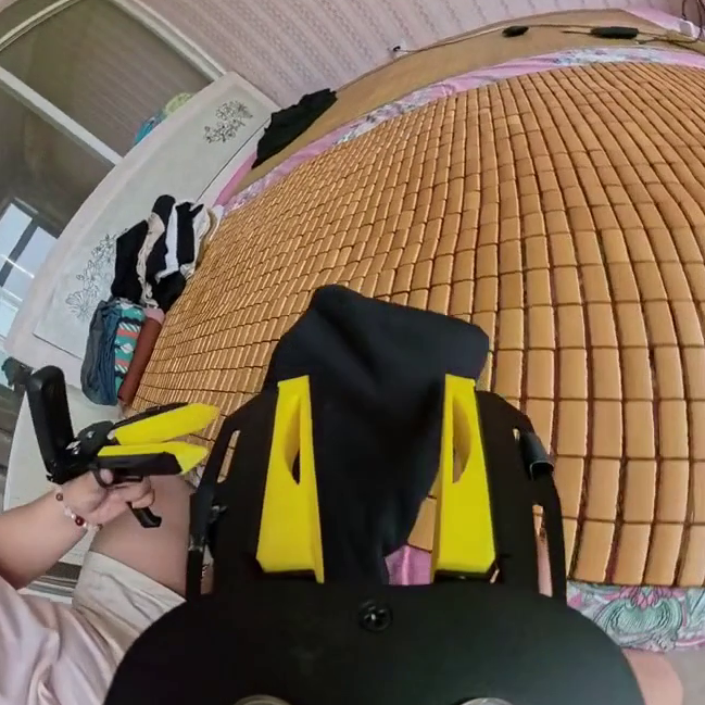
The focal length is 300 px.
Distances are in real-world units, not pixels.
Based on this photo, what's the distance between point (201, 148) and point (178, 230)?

approximately 0.705 metres

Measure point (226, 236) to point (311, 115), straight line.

approximately 0.773 metres

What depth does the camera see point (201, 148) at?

approximately 1.230 metres

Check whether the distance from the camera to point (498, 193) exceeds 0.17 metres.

yep

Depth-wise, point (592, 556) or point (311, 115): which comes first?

point (592, 556)

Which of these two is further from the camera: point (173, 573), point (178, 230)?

point (178, 230)

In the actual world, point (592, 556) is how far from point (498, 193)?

approximately 0.359 metres

